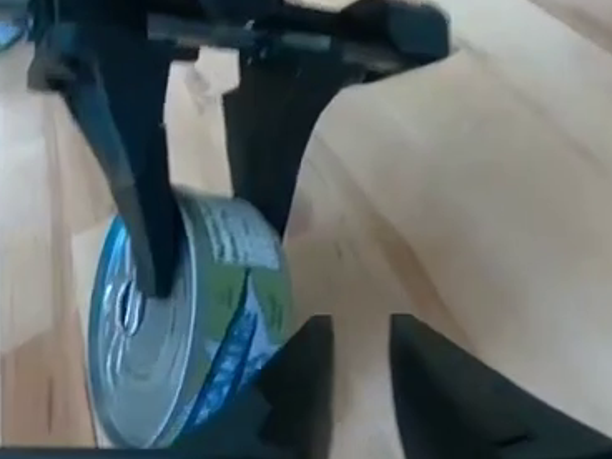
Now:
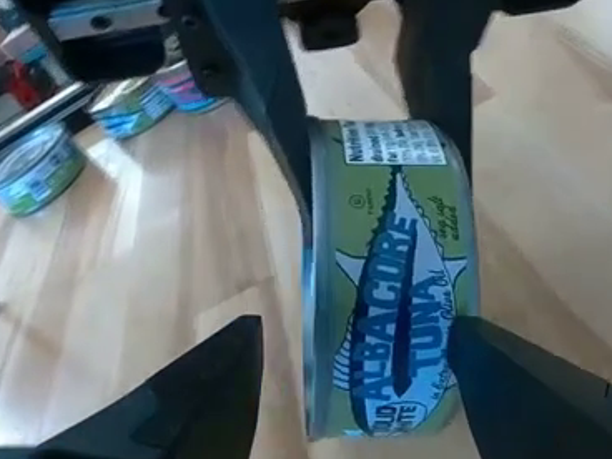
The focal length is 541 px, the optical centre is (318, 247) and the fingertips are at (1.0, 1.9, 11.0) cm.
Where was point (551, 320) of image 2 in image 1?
[381, 247]
